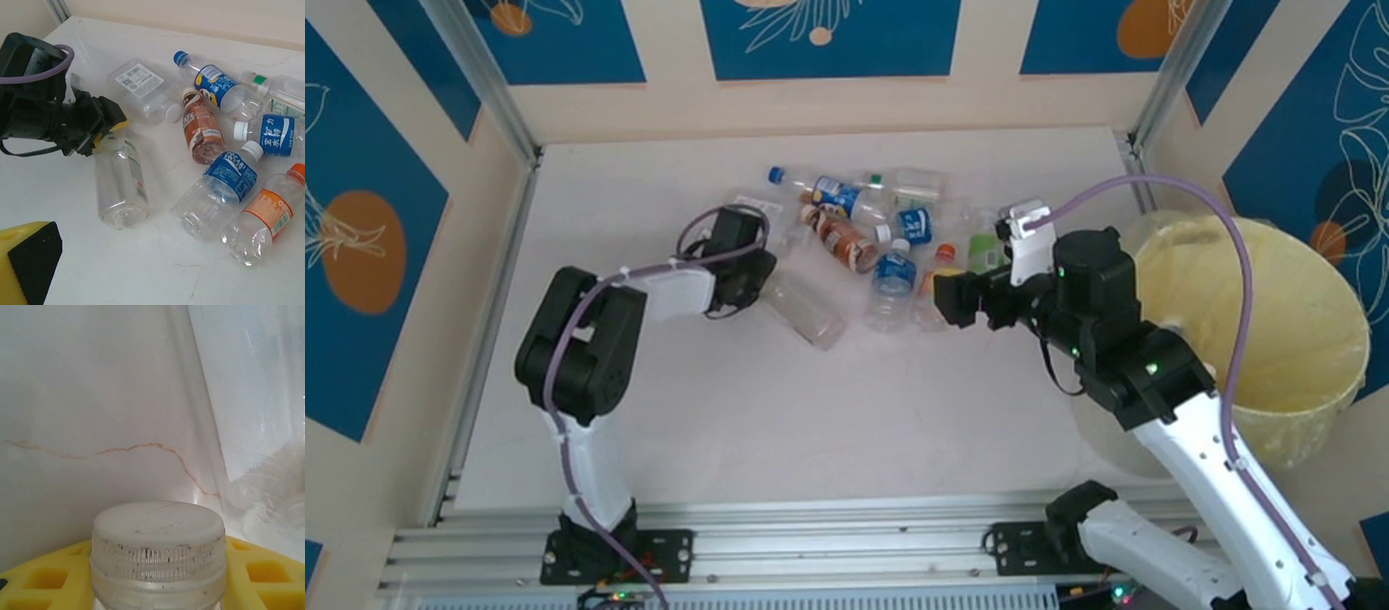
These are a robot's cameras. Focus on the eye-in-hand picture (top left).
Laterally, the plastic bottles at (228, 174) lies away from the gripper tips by 0.042 meters right.
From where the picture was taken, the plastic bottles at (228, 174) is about 0.377 meters away.
